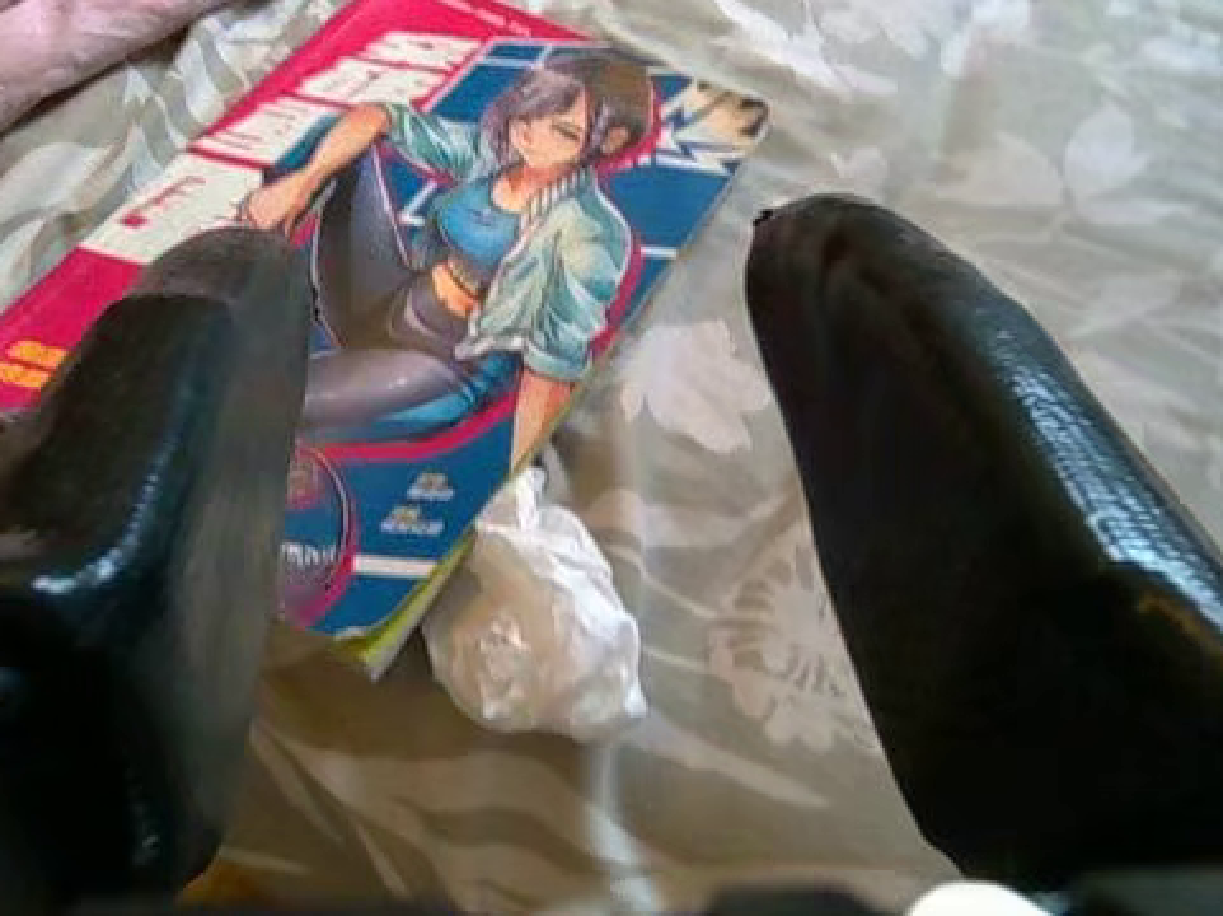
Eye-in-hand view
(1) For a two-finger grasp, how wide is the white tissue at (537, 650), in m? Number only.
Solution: 0.045
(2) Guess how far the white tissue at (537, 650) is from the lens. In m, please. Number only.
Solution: 0.228
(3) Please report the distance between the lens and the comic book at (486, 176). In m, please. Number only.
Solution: 0.305
